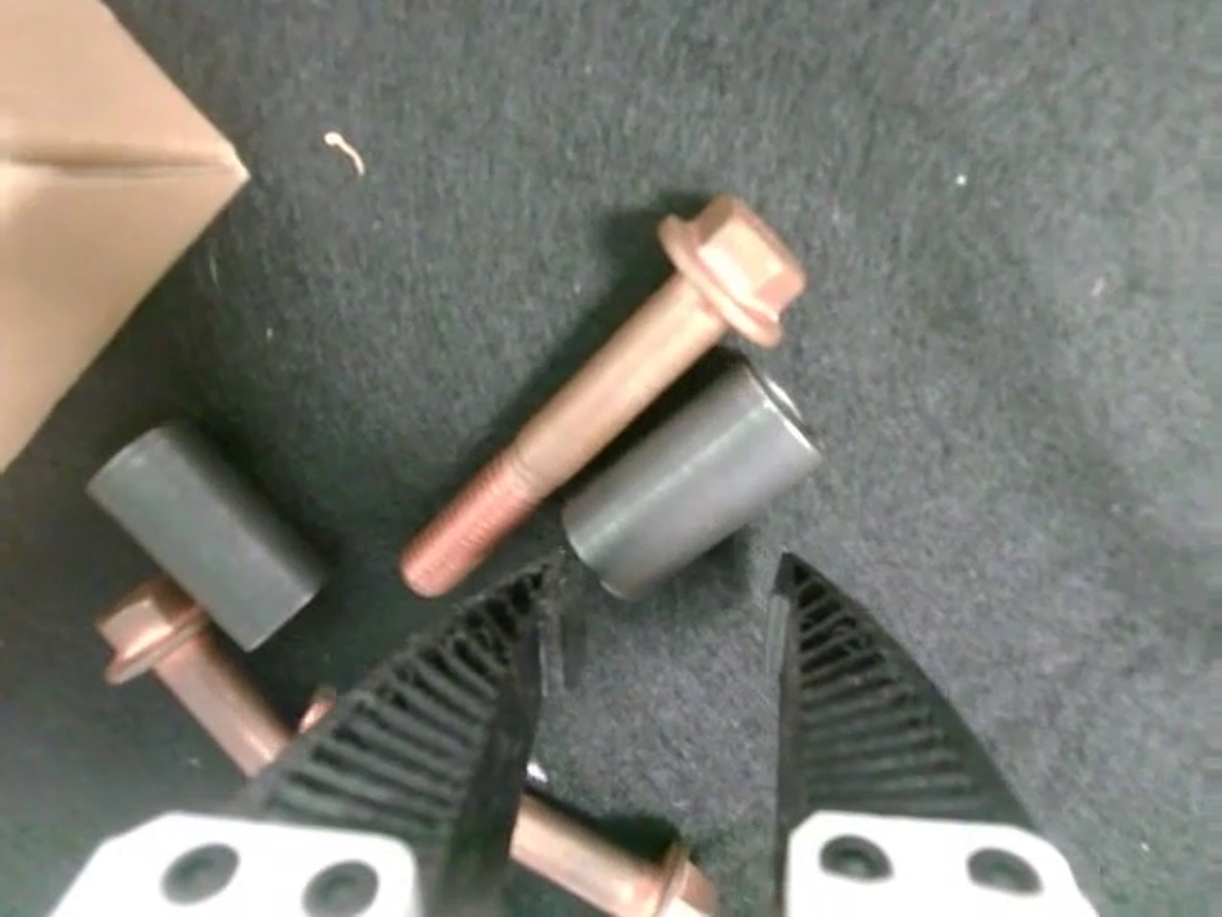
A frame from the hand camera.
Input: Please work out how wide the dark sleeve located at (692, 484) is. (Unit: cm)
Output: 1.9cm
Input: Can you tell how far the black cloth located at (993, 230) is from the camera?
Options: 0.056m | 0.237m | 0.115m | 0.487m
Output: 0.115m
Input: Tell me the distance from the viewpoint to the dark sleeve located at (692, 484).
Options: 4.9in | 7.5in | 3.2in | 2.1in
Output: 4.9in
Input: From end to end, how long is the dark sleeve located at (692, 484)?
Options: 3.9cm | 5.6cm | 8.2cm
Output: 3.9cm
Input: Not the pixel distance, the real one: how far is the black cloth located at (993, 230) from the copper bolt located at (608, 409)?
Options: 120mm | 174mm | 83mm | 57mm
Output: 57mm
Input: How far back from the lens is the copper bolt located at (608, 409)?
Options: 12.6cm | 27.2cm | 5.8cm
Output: 12.6cm
